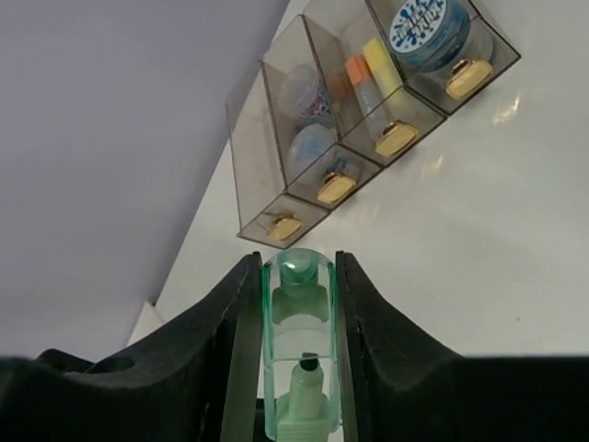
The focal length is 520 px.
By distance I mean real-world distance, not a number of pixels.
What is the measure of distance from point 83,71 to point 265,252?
1.096 feet

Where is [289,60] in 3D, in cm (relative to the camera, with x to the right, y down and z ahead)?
(-0.6, -19.4, 62.1)

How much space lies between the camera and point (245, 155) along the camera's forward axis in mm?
624

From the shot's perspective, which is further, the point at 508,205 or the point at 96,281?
the point at 96,281

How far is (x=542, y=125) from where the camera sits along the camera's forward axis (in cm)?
37.8

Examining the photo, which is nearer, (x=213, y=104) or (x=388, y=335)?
(x=388, y=335)

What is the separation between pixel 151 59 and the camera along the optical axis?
0.70m

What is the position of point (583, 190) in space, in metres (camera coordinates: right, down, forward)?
(0.197, -0.020, 0.342)

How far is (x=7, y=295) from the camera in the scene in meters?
0.72

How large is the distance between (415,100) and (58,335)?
2.030 ft

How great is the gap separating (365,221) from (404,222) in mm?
49

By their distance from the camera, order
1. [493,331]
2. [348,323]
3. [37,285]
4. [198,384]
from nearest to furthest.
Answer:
[198,384] → [348,323] → [493,331] → [37,285]

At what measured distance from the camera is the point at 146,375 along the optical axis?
0.07 m

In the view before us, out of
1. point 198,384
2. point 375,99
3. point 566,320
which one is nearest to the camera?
point 198,384

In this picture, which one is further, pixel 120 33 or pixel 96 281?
pixel 96 281

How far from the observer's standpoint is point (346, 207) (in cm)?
52.2

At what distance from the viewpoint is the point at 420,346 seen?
8.2 centimetres

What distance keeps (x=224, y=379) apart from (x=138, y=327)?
76.9 centimetres

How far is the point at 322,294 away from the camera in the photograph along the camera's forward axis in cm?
15.1

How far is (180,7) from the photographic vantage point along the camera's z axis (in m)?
0.69

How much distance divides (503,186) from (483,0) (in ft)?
0.62

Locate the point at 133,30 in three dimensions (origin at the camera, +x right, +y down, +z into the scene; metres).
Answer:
(-0.212, -0.250, 0.677)

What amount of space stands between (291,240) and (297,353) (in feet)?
1.34
